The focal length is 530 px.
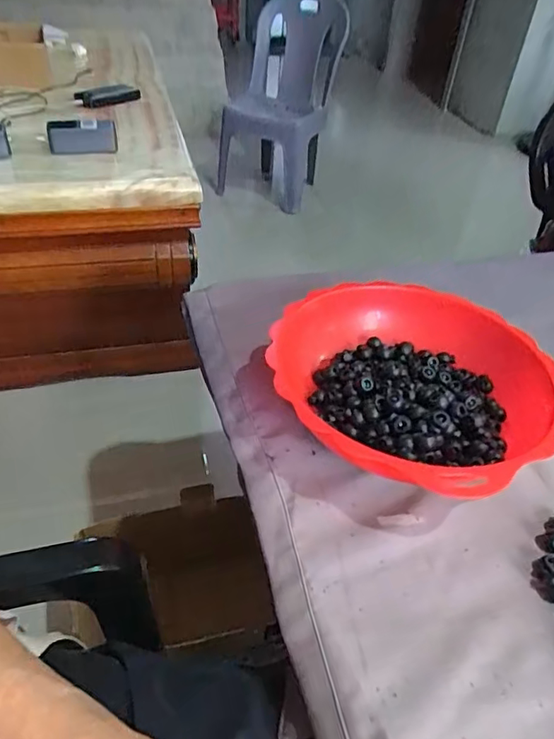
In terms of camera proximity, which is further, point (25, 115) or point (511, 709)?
point (25, 115)

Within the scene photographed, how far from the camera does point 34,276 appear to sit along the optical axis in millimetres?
1091

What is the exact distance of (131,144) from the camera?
1172 mm

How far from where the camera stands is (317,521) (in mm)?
406

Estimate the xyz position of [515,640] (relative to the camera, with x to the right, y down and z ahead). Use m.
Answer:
(0.156, 0.177, 0.351)

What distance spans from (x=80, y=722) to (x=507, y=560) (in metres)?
0.306

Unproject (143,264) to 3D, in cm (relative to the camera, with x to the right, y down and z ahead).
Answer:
(-28.6, -22.5, 113.2)

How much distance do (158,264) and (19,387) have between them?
0.483m

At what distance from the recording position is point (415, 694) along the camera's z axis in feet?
1.048

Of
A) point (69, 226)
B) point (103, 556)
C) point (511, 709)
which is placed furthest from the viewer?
point (69, 226)

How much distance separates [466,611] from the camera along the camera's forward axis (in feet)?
1.192

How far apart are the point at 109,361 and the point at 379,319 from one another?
3.076 feet

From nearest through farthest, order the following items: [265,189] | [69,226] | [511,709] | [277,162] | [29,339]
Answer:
1. [511,709]
2. [69,226]
3. [29,339]
4. [277,162]
5. [265,189]

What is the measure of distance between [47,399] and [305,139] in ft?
4.705

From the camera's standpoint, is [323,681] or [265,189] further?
[265,189]

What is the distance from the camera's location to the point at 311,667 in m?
0.334

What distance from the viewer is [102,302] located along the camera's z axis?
3.844 feet

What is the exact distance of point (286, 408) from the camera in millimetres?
498

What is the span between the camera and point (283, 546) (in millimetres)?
393

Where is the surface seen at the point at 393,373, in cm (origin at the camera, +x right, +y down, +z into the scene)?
(10.4, 0.4, 47.4)

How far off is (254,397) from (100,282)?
752 mm

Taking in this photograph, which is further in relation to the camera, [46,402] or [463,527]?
[46,402]

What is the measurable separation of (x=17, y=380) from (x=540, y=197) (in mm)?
1283
